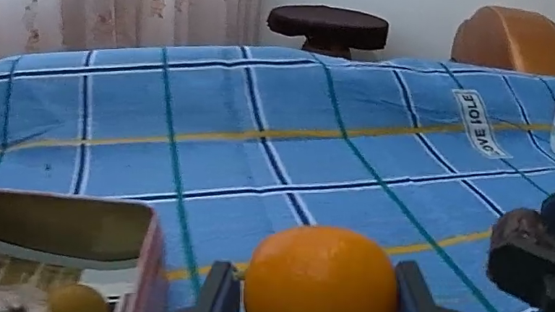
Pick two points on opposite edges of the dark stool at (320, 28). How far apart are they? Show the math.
True size ≈ 58.9 cm
Opposite edges: (266, 18), (386, 41)
Apparent size = √((386 − 266)² + (41 − 18)²) = 122 px
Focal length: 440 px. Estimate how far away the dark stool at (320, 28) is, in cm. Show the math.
Depth = focal length × true size ÷ apparent size = 440 × 58.9 ÷ 122 = 212.4 cm
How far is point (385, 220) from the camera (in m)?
0.303
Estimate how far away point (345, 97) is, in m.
0.422
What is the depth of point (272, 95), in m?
0.404
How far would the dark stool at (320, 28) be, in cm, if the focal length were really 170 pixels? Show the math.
Depth = focal length × true size ÷ apparent size = 170 × 58.9 ÷ 122 = 82.1 cm
